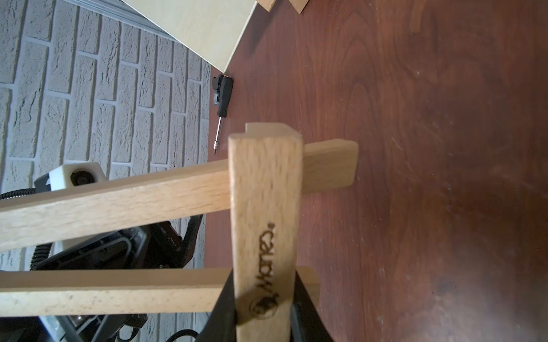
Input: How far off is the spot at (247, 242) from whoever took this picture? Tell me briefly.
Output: Somewhere near 0.061 m.
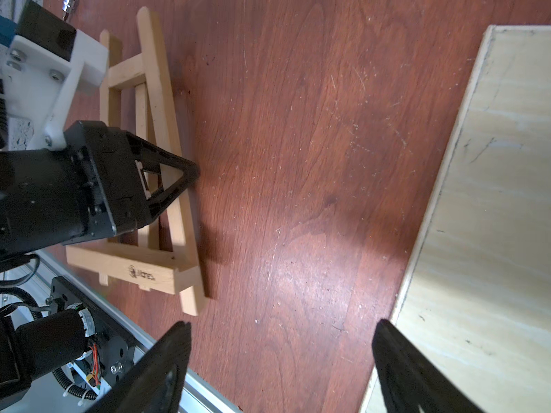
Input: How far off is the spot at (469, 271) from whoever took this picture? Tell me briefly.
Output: Somewhere near 0.136 m.
